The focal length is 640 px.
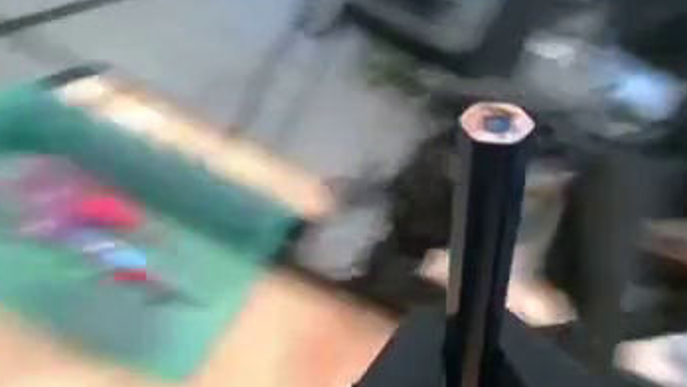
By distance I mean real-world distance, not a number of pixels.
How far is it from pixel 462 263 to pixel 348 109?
10.825 ft

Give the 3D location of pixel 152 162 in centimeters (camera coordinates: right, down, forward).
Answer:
(-16.5, -2.6, 57.7)

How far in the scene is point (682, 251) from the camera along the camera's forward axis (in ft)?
0.617

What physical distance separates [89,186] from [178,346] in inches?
7.64

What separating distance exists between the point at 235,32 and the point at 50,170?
3.258 m

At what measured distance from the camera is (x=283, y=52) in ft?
12.139

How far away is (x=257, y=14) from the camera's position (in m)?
4.070

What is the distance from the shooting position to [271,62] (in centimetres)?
351.6

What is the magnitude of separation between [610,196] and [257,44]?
11.889 ft

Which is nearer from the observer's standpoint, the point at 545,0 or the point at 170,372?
the point at 170,372

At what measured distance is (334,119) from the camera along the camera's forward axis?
10.380 feet

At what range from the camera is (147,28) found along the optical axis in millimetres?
3253

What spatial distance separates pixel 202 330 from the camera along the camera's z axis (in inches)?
18.53

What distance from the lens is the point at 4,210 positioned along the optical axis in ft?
1.600

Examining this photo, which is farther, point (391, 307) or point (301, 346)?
point (391, 307)

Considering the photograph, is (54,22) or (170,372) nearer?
(170,372)

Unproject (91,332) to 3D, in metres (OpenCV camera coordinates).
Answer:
(-0.165, 0.092, 0.433)

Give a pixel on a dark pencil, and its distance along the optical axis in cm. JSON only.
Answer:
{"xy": [478, 265], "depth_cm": 7.5}
